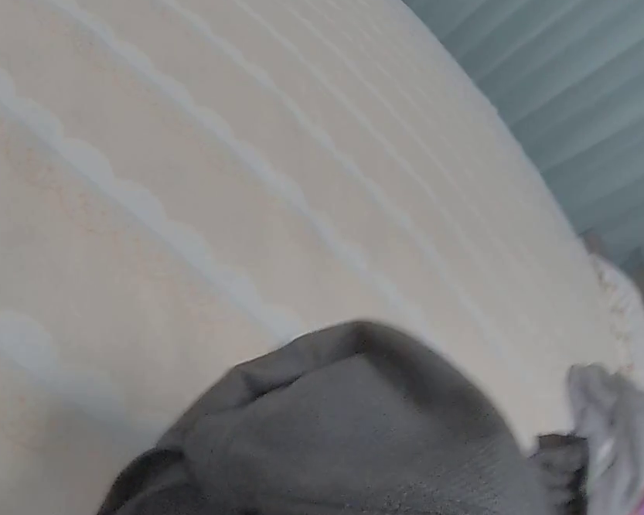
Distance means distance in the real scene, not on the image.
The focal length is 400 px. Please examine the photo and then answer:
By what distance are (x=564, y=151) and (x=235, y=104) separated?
1465 millimetres

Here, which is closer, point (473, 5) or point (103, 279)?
point (103, 279)

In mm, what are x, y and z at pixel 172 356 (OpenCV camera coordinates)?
(-55, 36, 137)

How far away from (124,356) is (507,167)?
0.780 m

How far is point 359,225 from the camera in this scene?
10.52 inches

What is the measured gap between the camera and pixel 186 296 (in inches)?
6.06

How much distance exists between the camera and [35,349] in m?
0.105

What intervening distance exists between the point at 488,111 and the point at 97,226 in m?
1.007

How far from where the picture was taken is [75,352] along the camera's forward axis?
0.114 meters

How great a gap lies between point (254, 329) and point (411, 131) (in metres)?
0.331

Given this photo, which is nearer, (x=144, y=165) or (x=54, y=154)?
(x=54, y=154)

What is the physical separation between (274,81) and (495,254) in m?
0.312

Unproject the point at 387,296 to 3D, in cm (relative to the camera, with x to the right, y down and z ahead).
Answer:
(4.2, 2.4, 25.4)

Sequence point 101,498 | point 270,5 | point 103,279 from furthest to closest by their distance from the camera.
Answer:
point 270,5
point 103,279
point 101,498

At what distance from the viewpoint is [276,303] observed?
7.31 inches

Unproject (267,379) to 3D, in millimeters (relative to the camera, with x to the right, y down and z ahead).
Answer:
(-22, 49, 156)

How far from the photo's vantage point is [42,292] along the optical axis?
0.115 meters

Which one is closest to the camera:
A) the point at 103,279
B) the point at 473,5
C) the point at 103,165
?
the point at 103,279

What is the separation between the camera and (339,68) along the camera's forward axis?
378mm

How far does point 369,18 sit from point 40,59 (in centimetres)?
53.7

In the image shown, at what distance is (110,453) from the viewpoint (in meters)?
0.106

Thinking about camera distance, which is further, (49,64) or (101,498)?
(49,64)

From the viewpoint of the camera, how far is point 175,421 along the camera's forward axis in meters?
0.127
